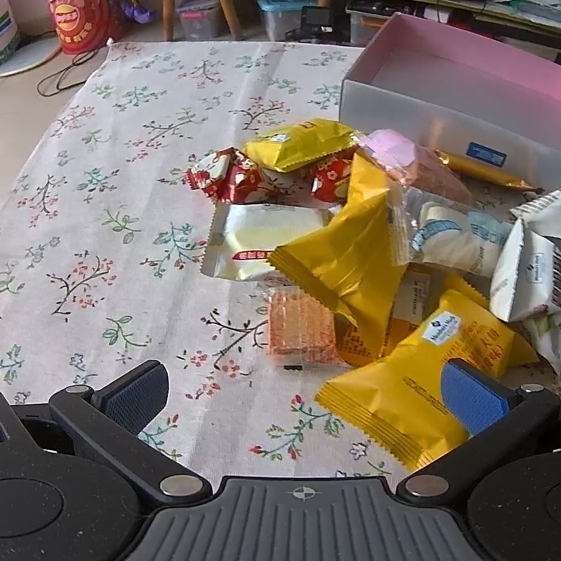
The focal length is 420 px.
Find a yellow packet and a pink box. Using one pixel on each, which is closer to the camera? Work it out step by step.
Yellow packet: pixel (287, 147), depth ≈ 26.2 cm
Pink box: pixel (459, 91), depth ≈ 38.9 cm
Depths: 26.2 < 38.9
Closer: yellow packet
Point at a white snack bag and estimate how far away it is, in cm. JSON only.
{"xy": [533, 281], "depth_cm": 19.7}
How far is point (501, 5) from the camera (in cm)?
88.0
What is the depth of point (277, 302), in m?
0.23
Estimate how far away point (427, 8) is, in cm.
96.1
